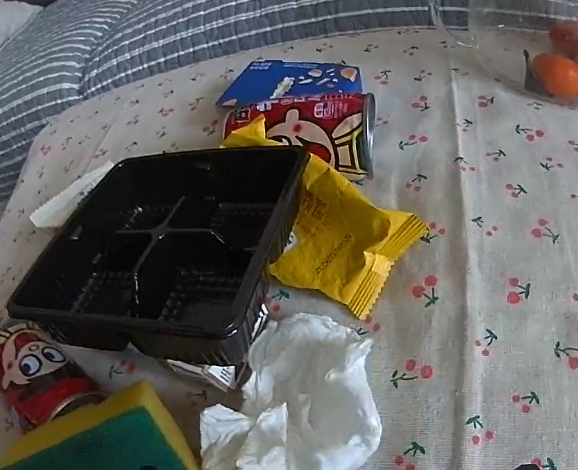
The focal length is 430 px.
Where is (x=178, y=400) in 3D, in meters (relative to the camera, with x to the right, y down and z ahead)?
(-0.057, 0.080, 0.199)

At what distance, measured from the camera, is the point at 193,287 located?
18.1 cm

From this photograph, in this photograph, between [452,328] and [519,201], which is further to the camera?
[519,201]

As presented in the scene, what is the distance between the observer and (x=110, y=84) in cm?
45.9

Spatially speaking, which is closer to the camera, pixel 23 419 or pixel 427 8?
pixel 23 419

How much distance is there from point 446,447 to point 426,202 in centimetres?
13.1

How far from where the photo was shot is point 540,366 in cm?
15.7

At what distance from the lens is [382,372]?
18.0 cm

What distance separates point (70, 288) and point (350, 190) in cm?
14.4

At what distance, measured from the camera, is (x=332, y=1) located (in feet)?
1.21

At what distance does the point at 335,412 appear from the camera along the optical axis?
159 mm

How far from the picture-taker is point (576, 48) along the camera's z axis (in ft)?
0.76

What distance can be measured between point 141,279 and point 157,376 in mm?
66

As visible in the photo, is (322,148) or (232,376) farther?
(322,148)

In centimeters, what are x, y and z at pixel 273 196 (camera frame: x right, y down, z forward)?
(-0.8, -1.9, 20.7)

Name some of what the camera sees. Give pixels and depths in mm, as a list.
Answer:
- black plastic tray (159, 250): 183 mm
- crumpled white tissue (301, 417): 163 mm
- yellow wrapper (345, 243): 204 mm
- flat blue packet (290, 79): 298 mm
- yellow-green sponge (94, 461): 132 mm

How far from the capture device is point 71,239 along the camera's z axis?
0.20 m

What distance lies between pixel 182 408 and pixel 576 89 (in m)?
0.32
